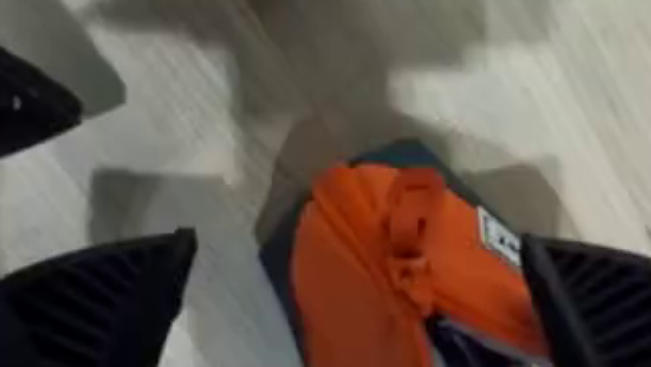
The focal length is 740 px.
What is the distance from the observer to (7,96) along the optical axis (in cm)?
18.6

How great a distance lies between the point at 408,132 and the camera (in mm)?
284

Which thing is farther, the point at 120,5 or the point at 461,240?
the point at 120,5

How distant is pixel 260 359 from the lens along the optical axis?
30.6 cm

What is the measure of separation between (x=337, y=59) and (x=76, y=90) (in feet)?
0.310

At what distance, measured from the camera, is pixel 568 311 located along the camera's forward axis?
14.6 centimetres

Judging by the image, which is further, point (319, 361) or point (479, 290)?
point (319, 361)

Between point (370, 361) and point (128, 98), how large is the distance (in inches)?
4.96

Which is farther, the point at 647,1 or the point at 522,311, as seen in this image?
the point at 647,1

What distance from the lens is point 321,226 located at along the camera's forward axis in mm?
238

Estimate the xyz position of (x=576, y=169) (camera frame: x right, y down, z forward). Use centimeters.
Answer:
(10.1, -0.6, 29.6)

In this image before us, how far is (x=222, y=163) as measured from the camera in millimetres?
280

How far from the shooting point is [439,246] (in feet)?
0.711

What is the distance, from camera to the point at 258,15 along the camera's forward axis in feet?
0.869

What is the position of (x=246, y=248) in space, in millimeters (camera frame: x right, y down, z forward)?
(-31, 25, 291)

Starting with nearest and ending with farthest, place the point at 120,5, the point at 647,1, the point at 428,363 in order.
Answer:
the point at 428,363 < the point at 120,5 < the point at 647,1

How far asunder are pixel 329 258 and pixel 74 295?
93mm

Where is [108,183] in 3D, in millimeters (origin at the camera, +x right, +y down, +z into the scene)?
(-80, 0, 277)

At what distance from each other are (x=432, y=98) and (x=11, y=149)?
0.497ft

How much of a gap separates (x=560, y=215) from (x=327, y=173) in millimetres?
109

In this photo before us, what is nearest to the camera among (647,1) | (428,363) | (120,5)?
(428,363)

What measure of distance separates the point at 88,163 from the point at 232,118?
0.180ft

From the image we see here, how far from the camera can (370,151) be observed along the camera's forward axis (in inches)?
11.17
